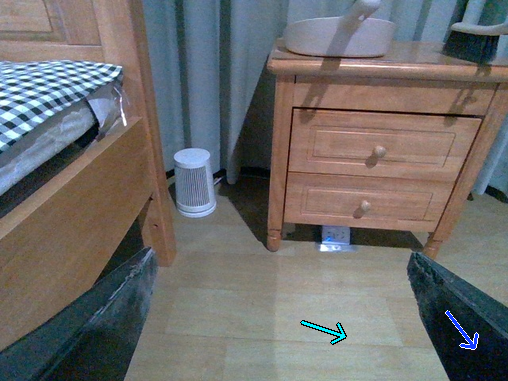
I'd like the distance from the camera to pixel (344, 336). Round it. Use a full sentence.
In camera coordinates, pixel (344, 336) has a depth of 27 inches.
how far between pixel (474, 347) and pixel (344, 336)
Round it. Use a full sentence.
The distance separating pixel (474, 347) and pixel (344, 336) is roughly 27 inches.
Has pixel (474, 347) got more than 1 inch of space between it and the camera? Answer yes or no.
Yes.
